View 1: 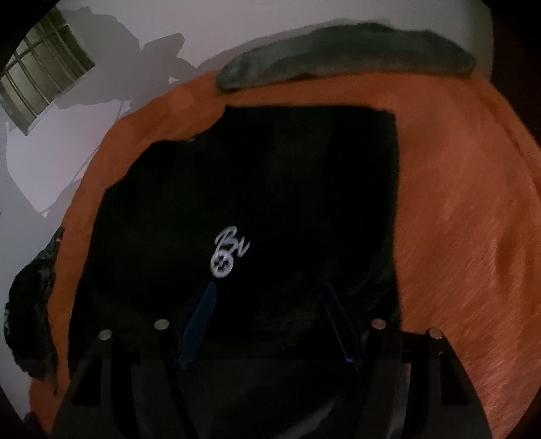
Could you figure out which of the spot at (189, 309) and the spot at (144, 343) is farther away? The spot at (189, 309)
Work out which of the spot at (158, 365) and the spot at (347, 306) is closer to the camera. The spot at (158, 365)
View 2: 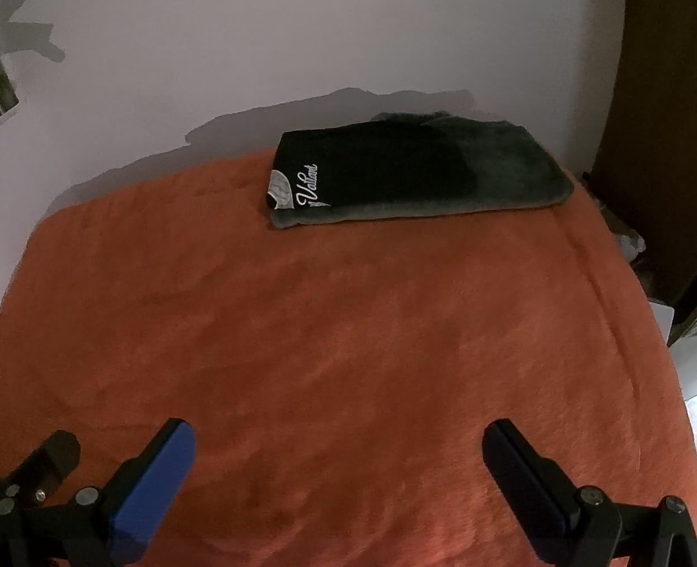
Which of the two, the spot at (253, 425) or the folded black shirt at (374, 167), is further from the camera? The folded black shirt at (374, 167)
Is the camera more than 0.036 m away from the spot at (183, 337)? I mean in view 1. Yes
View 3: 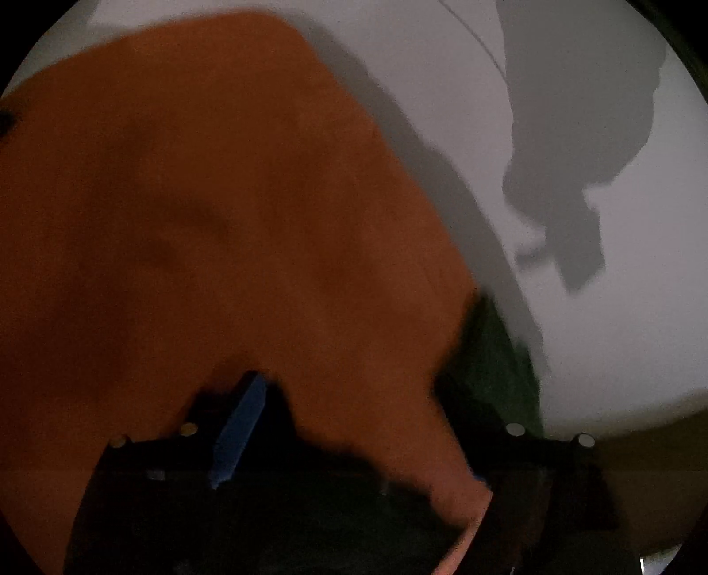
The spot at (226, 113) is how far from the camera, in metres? 0.277 m
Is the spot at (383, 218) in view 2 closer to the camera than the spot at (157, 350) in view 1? No
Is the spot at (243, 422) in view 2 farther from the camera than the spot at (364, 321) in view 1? Yes
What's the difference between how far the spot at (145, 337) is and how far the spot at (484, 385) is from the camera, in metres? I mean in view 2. 0.091 m
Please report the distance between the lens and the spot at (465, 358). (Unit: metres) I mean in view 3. 0.444 m
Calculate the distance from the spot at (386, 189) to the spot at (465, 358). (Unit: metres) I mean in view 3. 0.323 m
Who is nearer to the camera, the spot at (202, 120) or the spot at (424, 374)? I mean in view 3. The spot at (202, 120)
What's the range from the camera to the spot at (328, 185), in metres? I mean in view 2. 0.576 m
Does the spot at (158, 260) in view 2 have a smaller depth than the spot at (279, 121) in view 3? No
